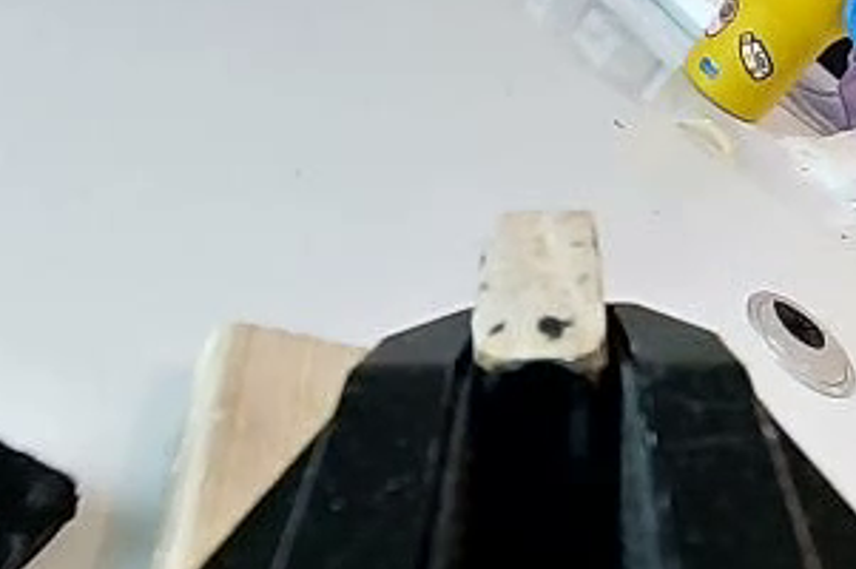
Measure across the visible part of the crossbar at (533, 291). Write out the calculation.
Actual span ≈ 1.2 cm
Opposite edges: (479, 291), (604, 291)
Span in pixels = 604 − 479 = 125 px
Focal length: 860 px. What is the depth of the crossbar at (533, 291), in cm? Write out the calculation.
Depth = focal length × actual span / span in pixels = 860 × 1.2 / 125 = 8.3 cm
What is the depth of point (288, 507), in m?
0.063
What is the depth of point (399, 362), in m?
0.079
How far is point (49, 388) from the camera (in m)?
0.177
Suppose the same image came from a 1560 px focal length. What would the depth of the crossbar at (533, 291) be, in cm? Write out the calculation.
Depth = focal length × actual span / span in pixels = 1560 × 1.2 / 125 = 15.0 cm
